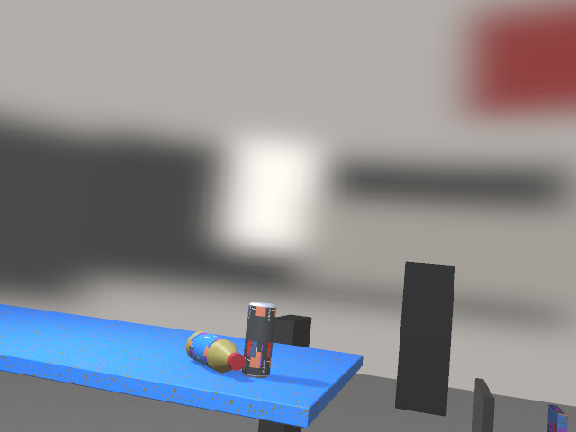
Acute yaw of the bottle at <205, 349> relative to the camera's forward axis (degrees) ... 33
